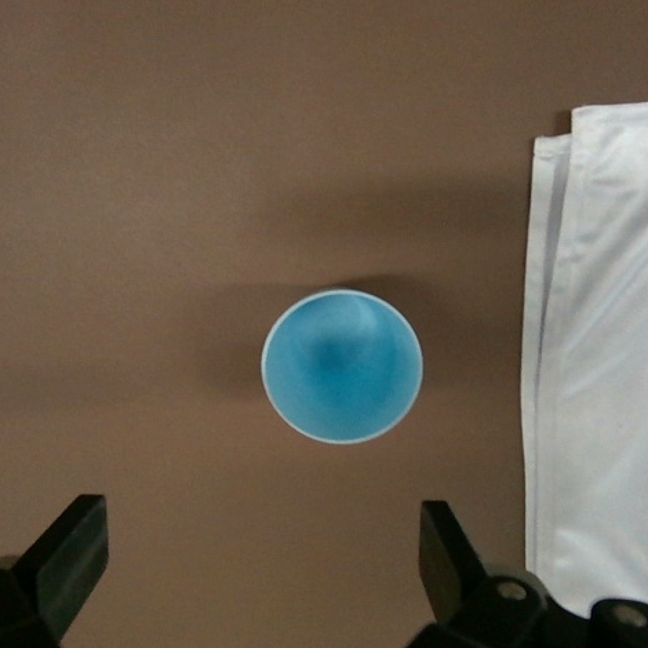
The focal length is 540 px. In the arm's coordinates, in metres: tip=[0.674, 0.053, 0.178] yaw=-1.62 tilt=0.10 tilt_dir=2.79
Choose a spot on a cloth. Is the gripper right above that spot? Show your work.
Cloth: at (629, 371)
Spot straight below the gripper: (283, 410)
Error right in the picture ≈ 0.215 m
Error up in the picture ≈ -0.003 m
Picture right, in the arm's axes = (cos(yaw), sin(yaw)) = (cos(-1.62), sin(-1.62)) = (-0.049, -0.999)
Picture up, in the arm's axes = (-sin(yaw), cos(yaw)) = (0.999, -0.049)
Move = error right · picture right + error up · picture up = 0.215 · (-0.049, -0.999) + (-0.003) · (0.999, -0.049) = (-0.014, -0.215) m
New position = tip + move = (0.674, 0.053) + (-0.014, -0.215) = (0.660, -0.162) m
Distance to move = √((-0.014)² + (-0.215)²) = 0.215 m
Lined up (within 0.02 m)? 0.215 ≥ 0.02, so no
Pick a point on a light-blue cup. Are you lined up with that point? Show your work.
Light-blue cup: at (341, 352)
Spot straight below the gripper: (283, 410)
Error right in the picture ≈ 0.033 m
Error up in the picture ≈ 0.012 m
Picture right, in the arm's axes = (cos(yaw), sin(yaw)) = (cos(-1.62), sin(-1.62)) = (-0.049, -0.999)
Picture up, in the arm's axes = (-sin(yaw), cos(yaw)) = (0.999, -0.049)
Move = error right · picture right + error up · picture up = 0.033 · (-0.049, -0.999) + 0.012 · (0.999, -0.049) = (0.010, -0.034) m
New position = tip + move = (0.674, 0.053) + (0.010, -0.034) = (0.684, 0.019) m
Distance to move = √(0.010² + (-0.034)²) = 0.035 m
Lined up (within 0.02 m)? 0.035 ≥ 0.02, so no
